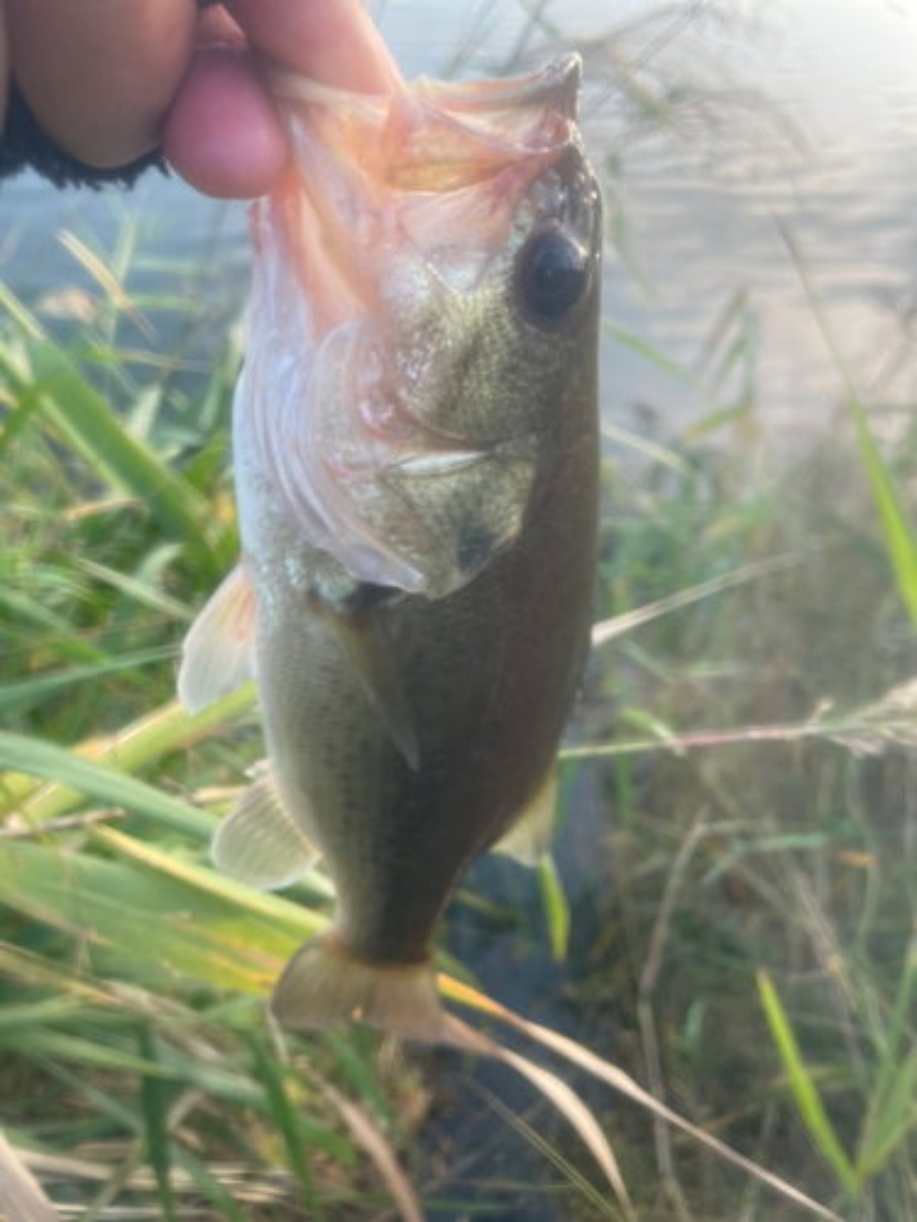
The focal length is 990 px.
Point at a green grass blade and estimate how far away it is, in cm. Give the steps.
Location: (805, 1086)
Edge pixels: (759, 971), (852, 1193)
Apparent size = sqrt((852 - 759)^2 + (1193 - 971)^2) = 241 px
Real size: about 11.0 cm
Distance from the camera = focal length * real size / apparent size = 990 * 11.0 / 241 = 45.2 cm
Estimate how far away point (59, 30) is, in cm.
31.0
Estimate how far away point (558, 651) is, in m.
0.38
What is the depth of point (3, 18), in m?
0.31
